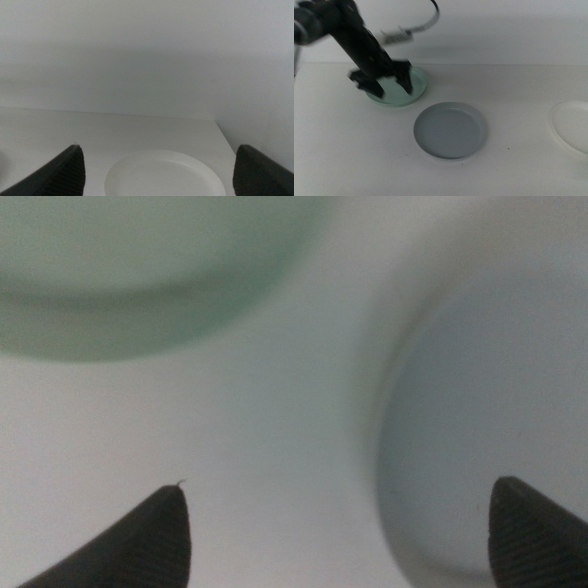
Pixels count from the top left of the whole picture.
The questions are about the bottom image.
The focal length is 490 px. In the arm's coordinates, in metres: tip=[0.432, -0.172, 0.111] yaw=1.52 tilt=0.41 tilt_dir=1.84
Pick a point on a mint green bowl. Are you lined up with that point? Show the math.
Mint green bowl: pixel (126, 272)
Spot straight below the gripper: (243, 418)
Error right in the picture ≈ -0.038 m
Error up in the picture ≈ 0.060 m
Picture right, in the arm's axes = (cos(yaw), sin(yaw)) = (cos(1.52), sin(1.52)) = (0.051, 0.999)
Picture up, in the arm's axes = (-sin(yaw), cos(yaw)) = (-0.999, 0.051)
Move = error right × picture right + error up × picture up = -0.038 × (0.051, 0.999) + 0.060 × (-0.999, 0.051) = (-0.062, -0.035) m
Target = tip + move = (0.432, -0.172) + (-0.062, -0.035) = (0.370, -0.207) m
Distance to move = √((-0.062)² + (-0.035)²) = 0.071 m
Lined up (within 0.02 m)? 0.071 ≥ 0.02, so no
